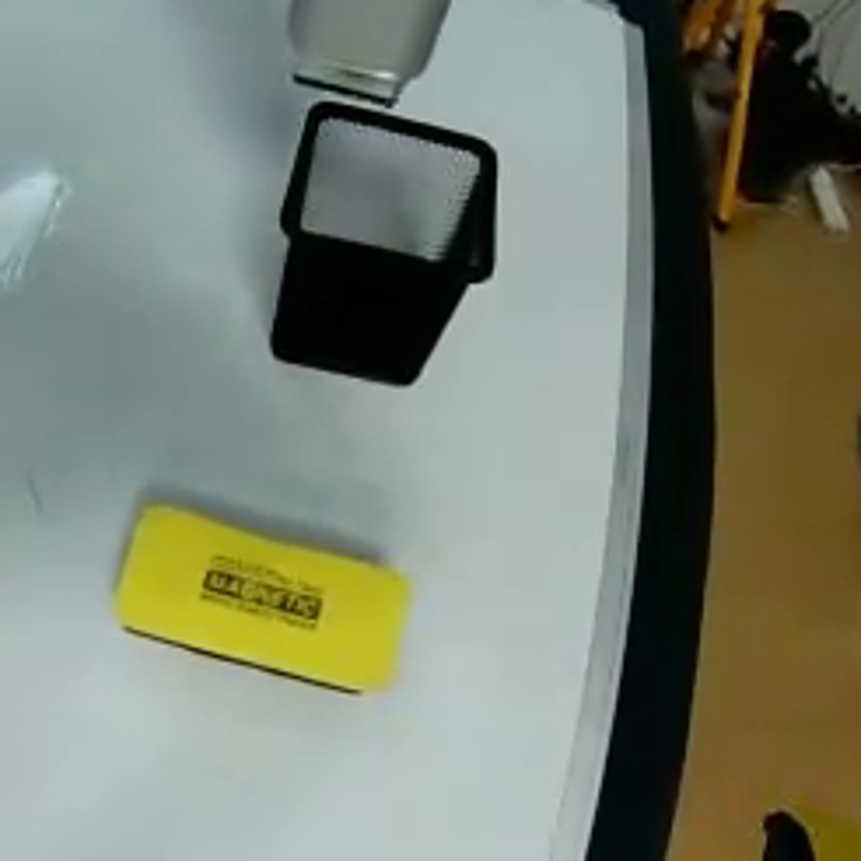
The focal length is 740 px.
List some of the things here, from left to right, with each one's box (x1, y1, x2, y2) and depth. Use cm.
1. yellow magnetic eraser: [116, 508, 410, 693]; 27.4 cm
2. black mesh pen holder: [270, 102, 497, 385]; 32.3 cm

